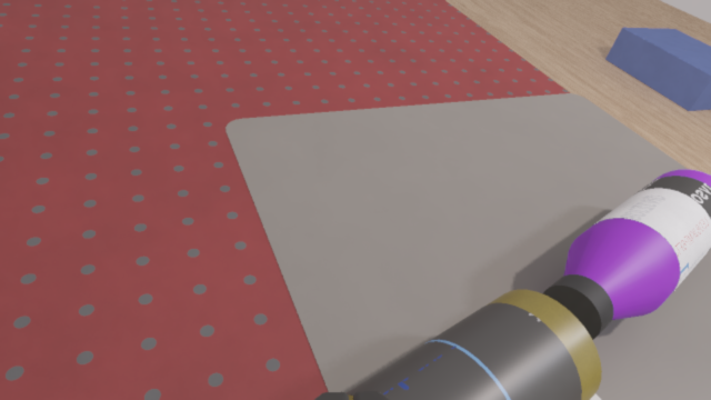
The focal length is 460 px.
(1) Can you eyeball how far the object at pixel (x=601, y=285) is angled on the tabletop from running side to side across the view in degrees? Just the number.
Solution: 40
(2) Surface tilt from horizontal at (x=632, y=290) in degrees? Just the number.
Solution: 50
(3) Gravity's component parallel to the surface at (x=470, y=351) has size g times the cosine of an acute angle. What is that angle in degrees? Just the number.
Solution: 71
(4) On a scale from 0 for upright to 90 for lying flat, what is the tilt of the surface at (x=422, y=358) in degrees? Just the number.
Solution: 47
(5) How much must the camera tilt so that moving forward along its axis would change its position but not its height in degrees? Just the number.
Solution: 40
